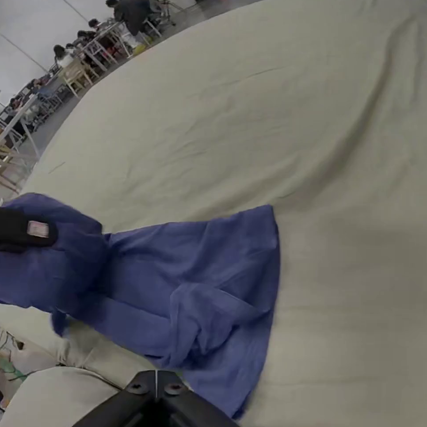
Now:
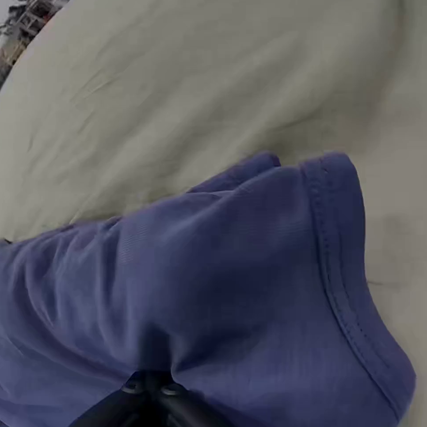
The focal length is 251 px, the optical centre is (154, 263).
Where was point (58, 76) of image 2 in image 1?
[152, 132]
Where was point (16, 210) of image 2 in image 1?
[115, 211]
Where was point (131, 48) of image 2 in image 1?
[211, 138]
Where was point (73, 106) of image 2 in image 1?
[169, 160]
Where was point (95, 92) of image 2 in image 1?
[187, 157]
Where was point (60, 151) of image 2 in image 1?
[160, 185]
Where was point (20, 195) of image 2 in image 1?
[119, 203]
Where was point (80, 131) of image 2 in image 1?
[176, 177]
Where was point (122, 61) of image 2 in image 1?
[205, 145]
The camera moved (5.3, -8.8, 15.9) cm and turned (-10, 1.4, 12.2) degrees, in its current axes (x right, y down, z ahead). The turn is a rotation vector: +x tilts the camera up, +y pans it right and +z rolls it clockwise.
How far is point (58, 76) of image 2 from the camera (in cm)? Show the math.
Same point in image 1: (152, 132)
Lens distortion: too large to triangulate
Depth by eye ≈ 27.2 cm
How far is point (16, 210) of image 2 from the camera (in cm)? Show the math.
Same point in image 1: (115, 211)
Lens distortion: too large to triangulate
Depth by eye ≈ 25.8 cm
